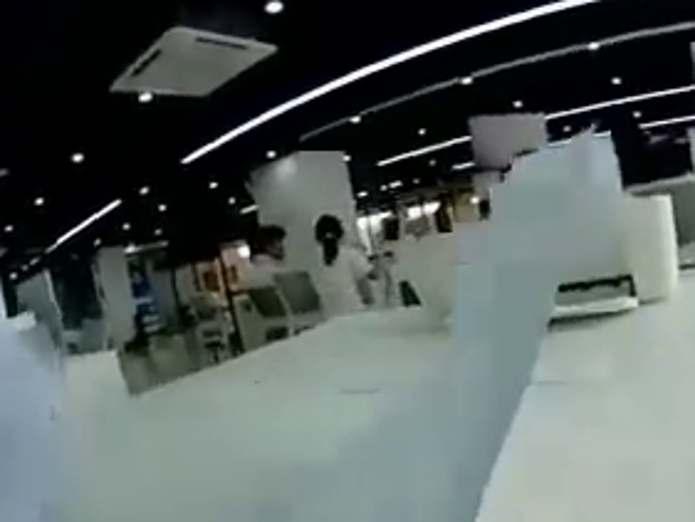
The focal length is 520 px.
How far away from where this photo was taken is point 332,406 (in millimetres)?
509

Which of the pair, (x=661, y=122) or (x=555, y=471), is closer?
(x=555, y=471)

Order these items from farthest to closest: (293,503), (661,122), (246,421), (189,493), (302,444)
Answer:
(661,122) > (246,421) > (302,444) > (189,493) > (293,503)

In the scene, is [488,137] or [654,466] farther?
[488,137]

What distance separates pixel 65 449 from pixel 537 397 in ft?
1.856

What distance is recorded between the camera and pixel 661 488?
0.651ft

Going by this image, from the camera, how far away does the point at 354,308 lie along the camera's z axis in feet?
10.828

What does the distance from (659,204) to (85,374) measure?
2.075 metres

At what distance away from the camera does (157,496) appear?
35.9cm

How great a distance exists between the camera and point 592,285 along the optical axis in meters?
0.703

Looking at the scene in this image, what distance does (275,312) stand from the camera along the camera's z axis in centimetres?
363.8

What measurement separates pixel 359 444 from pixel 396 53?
437.9 centimetres

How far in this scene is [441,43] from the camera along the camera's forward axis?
4112 mm

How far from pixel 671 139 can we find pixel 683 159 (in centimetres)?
27.8

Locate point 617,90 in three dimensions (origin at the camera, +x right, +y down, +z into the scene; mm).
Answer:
(3078, -2115, 5349)

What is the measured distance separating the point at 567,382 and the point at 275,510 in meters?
0.261

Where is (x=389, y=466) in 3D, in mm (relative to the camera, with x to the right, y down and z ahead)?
(25, 136, 327)

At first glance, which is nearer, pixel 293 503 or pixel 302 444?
pixel 293 503

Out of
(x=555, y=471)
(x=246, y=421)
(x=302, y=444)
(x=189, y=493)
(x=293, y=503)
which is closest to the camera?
(x=555, y=471)

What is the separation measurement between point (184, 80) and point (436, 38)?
2.078 metres

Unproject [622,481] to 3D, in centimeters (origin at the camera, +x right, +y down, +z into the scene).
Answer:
(13.6, 11.2, 21.9)

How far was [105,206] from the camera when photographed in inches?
220.95

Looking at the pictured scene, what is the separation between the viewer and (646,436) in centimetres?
25.8
